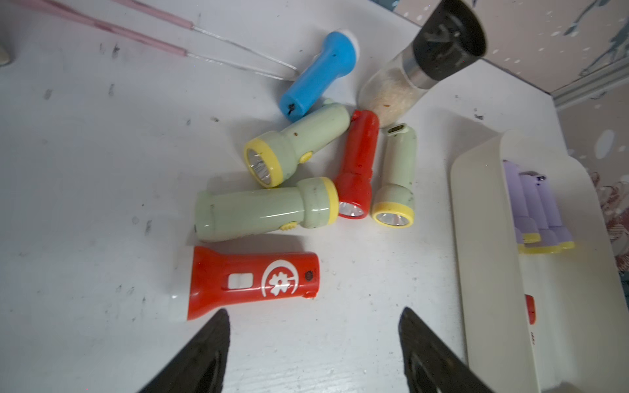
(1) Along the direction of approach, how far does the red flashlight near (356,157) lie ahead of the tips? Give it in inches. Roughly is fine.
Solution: 7 in
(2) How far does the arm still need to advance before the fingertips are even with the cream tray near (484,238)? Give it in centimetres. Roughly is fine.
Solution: 16 cm
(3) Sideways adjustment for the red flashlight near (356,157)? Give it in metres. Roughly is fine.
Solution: right: 0.05 m
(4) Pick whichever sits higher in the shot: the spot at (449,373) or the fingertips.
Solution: the fingertips
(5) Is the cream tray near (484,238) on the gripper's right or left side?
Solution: right
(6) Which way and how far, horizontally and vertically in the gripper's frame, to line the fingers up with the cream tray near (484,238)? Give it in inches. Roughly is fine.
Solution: right: 8 in / down: 3 in
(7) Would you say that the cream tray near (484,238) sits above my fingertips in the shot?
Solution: yes
